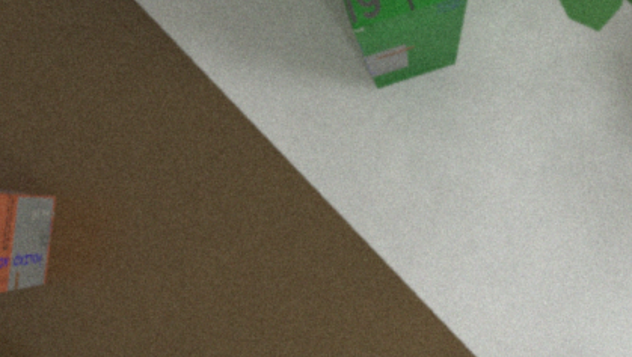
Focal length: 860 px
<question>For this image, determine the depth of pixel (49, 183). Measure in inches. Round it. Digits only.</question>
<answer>25</answer>
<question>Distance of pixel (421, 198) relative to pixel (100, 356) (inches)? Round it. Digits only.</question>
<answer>10</answer>
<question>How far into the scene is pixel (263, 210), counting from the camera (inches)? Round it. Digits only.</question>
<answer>25</answer>
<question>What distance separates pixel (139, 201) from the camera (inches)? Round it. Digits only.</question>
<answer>25</answer>
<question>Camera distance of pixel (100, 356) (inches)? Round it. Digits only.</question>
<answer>25</answer>
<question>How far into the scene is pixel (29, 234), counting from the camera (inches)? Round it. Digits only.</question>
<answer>24</answer>
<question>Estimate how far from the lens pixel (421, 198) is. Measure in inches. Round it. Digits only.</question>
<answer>24</answer>
